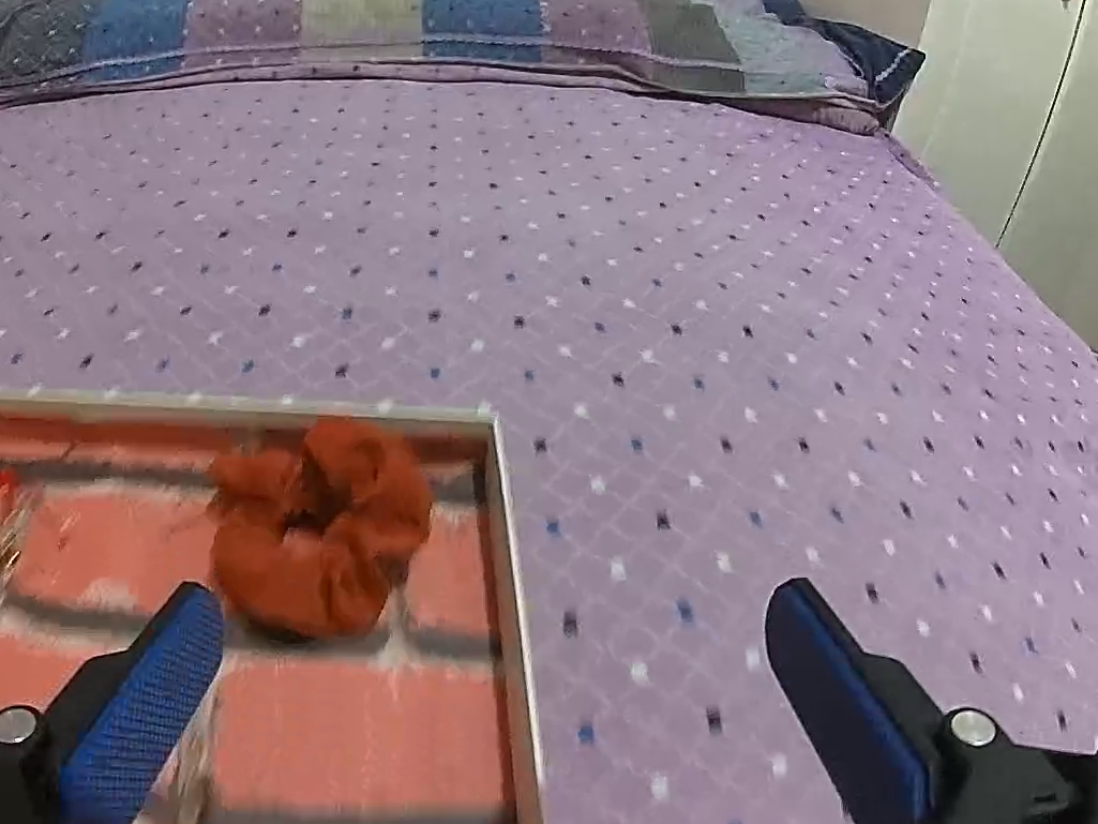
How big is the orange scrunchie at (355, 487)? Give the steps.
Actual size ≈ 8.6 cm
Edge pixels: (322, 418), (322, 637)
Size in pixels = 637 - 418 = 219 px
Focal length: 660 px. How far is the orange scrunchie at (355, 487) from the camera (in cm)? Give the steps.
Depth = focal length × actual size / size in pixels = 660 × 8.6 / 219 = 25.9 cm
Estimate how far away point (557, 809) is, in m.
0.209
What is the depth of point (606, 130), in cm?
71.9
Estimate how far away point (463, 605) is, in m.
0.271
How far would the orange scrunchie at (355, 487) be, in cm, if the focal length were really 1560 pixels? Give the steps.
Depth = focal length × actual size / size in pixels = 1560 × 8.6 / 219 = 61.3 cm
